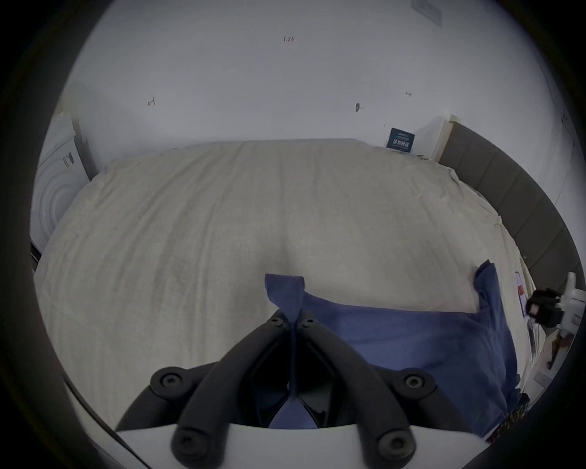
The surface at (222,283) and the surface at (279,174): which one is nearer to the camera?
the surface at (222,283)
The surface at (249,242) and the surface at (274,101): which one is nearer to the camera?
the surface at (249,242)
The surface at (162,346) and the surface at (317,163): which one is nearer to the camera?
the surface at (162,346)
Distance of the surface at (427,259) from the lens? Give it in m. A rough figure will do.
0.27 meters
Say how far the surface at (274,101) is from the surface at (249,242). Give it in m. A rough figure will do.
0.66 meters
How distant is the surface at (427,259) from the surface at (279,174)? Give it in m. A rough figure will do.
0.39 meters
